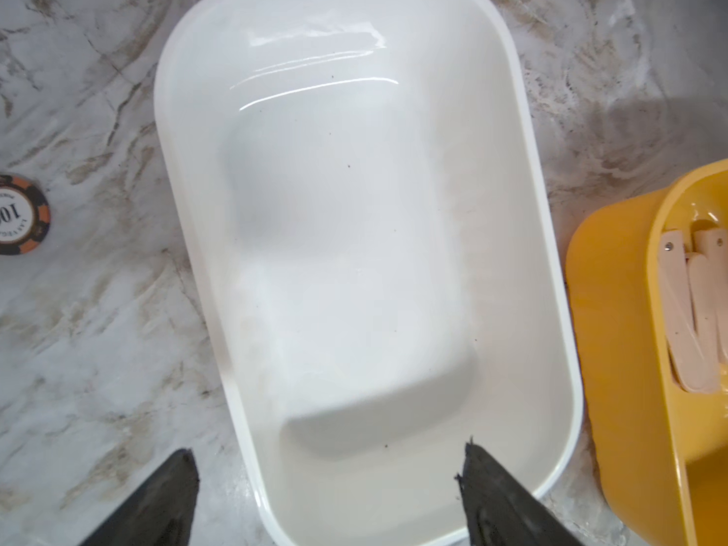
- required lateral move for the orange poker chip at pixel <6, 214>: left
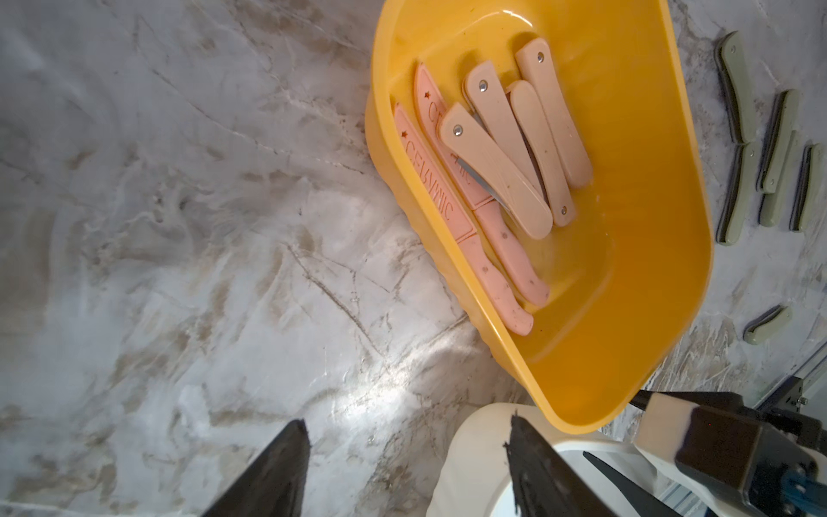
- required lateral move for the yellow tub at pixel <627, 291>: right
